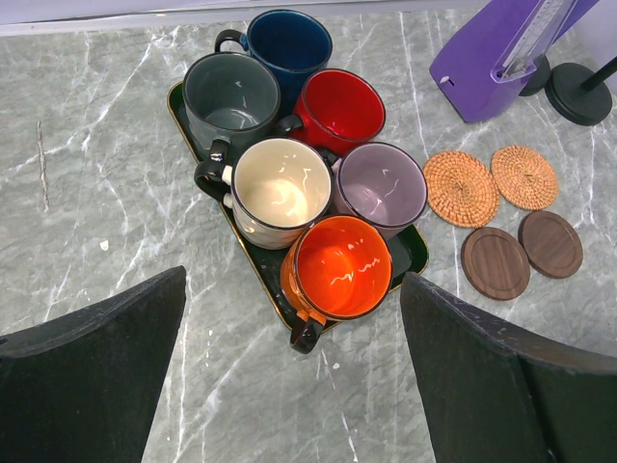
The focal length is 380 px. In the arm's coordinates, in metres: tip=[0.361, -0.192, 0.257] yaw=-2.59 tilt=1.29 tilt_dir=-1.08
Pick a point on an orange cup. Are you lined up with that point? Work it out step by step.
Orange cup: at (337, 267)
Going straight down, the gripper lands at: (246, 345)
Offset right in the picture ≈ 0.086 m
Offset up in the picture ≈ 0.079 m
Picture right, in the arm's axes = (cos(yaw), sin(yaw)) = (cos(-2.59), sin(-2.59)) = (-0.852, -0.524)
Picture up, in the arm's axes = (-sin(yaw), cos(yaw)) = (0.524, -0.852)
Move = offset right × picture right + offset up × picture up = 0.086 × (-0.852, -0.524) + 0.079 × (0.524, -0.852) = (-0.032, -0.112) m
New position = tip + move = (0.361, -0.192) + (-0.032, -0.112) = (0.329, -0.304) m
Distance to move = √((-0.032)² + (-0.112)²) = 0.116 m
Lined up (within 0.02 m)? 0.116 ≥ 0.02, so no
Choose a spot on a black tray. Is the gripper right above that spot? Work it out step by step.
Black tray: at (408, 243)
Going straight down, the gripper lands at: (246, 345)
Offset right in the picture ≈ 0.173 m
Offset up in the picture ≈ 0.117 m
Picture right, in the arm's axes = (cos(yaw), sin(yaw)) = (cos(-2.59), sin(-2.59)) = (-0.852, -0.524)
Picture up, in the arm's axes = (-sin(yaw), cos(yaw)) = (0.524, -0.852)
Move = offset right × picture right + offset up × picture up = 0.173 × (-0.852, -0.524) + 0.117 × (0.524, -0.852) = (-0.086, -0.190) m
New position = tip + move = (0.361, -0.192) + (-0.086, -0.190) = (0.275, -0.382) m
Distance to move = √((-0.086)² + (-0.190)²) = 0.209 m
Lined up (within 0.02 m)? 0.209 ≥ 0.02, so no
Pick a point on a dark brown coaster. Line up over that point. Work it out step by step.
Dark brown coaster: at (494, 259)
Going straight down, the gripper lands at: (246, 345)
Offset right in the picture ≈ 0.283 m
Offset up in the picture ≈ 0.107 m
Picture right, in the arm's axes = (cos(yaw), sin(yaw)) = (cos(-2.59), sin(-2.59)) = (-0.852, -0.524)
Picture up, in the arm's axes = (-sin(yaw), cos(yaw)) = (0.524, -0.852)
Move = offset right × picture right + offset up × picture up = 0.283 × (-0.852, -0.524) + 0.107 × (0.524, -0.852) = (-0.185, -0.239) m
New position = tip + move = (0.361, -0.192) + (-0.185, -0.239) = (0.176, -0.431) m
Distance to move = √((-0.185)² + (-0.239)²) = 0.302 m
Lined up to begin with (within 0.02 m)? 0.302 ≥ 0.02, so no
